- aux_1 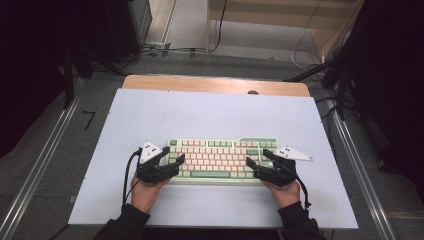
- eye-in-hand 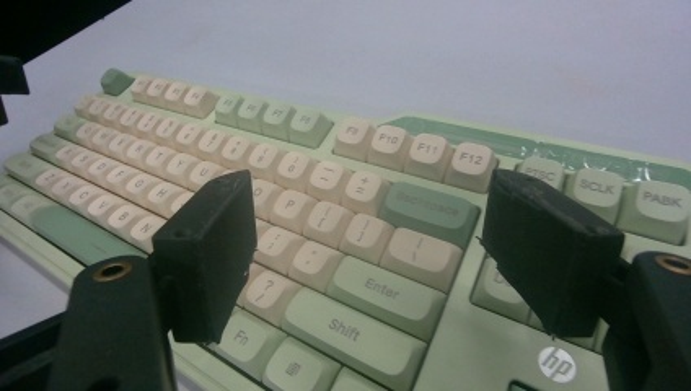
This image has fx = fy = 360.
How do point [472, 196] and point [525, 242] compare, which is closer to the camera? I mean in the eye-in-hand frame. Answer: point [525, 242]
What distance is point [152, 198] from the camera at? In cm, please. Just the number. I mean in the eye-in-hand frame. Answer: 18.0
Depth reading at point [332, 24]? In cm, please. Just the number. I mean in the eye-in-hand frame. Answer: 32.8
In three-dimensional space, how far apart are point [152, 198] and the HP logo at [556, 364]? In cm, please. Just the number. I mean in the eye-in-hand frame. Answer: 18.5
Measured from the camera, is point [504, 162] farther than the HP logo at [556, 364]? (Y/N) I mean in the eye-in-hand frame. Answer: Y
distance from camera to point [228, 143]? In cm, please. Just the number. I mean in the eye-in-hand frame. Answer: 18.8
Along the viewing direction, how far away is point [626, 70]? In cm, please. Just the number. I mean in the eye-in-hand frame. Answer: 21.7
